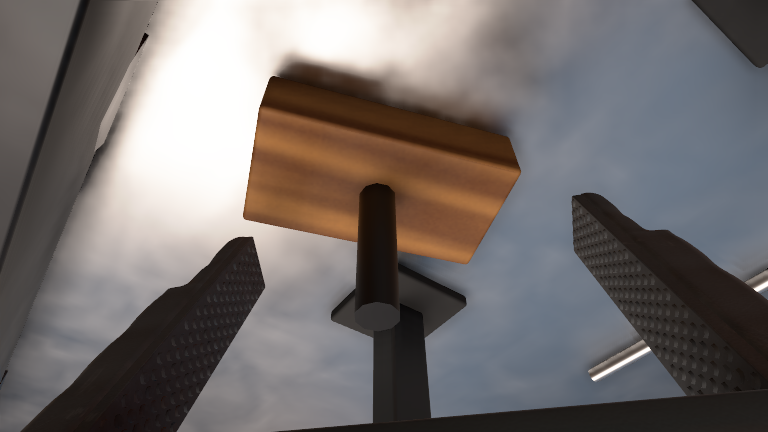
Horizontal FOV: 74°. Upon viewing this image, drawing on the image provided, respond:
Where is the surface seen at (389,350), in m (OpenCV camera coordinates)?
(0.003, 0.072, 0.272)

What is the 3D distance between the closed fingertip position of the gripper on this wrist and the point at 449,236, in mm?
34

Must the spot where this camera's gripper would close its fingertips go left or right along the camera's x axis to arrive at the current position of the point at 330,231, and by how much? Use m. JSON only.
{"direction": "left", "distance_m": 0.036}

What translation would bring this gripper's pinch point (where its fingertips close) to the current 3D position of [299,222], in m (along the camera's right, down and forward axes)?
(-0.049, -0.008, 0.021)

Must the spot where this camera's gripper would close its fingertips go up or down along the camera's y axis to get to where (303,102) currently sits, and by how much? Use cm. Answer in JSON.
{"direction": "up", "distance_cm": 5.6}

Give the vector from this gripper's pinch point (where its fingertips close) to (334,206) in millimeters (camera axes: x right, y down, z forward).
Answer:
(-33, -15, 15)

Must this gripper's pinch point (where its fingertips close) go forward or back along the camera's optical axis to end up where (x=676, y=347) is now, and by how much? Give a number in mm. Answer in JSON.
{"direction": "back", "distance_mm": 86}

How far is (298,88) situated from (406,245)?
8.6 centimetres

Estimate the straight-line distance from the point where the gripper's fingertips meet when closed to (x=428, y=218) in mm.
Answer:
25

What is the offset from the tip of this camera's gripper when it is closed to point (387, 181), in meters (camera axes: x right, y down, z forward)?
(-0.010, -0.026, 0.007)

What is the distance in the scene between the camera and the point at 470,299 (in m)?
0.310

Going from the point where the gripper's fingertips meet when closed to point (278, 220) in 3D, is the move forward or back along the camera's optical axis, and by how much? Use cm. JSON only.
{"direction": "forward", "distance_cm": 2.1}

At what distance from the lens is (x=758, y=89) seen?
0.717ft

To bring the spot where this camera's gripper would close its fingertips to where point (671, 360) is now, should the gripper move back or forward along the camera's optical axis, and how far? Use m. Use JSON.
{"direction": "back", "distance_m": 0.084}

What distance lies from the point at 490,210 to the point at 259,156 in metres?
0.102

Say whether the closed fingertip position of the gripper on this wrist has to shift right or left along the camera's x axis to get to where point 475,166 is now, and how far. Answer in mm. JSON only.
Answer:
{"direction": "right", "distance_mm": 27}

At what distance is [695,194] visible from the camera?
10.11 inches

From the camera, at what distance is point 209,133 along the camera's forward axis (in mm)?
230

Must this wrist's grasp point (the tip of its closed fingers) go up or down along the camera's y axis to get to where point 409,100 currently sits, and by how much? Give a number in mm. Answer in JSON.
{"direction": "up", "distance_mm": 61}

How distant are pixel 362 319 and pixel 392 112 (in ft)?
0.300
